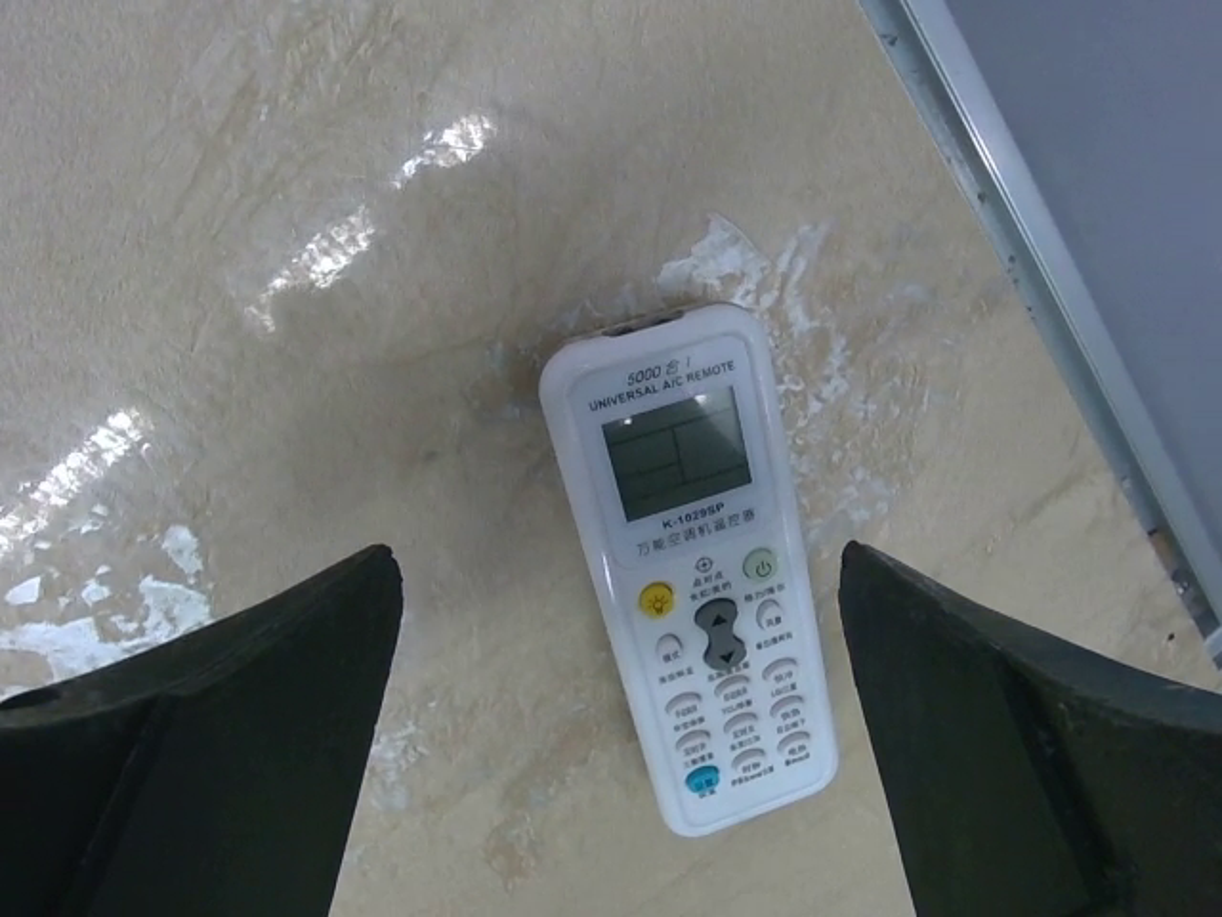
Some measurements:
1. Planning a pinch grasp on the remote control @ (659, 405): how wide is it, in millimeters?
The remote control @ (659, 405) has a width of 48mm.
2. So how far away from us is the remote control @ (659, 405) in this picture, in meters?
The distance between the lens and the remote control @ (659, 405) is 0.156m.
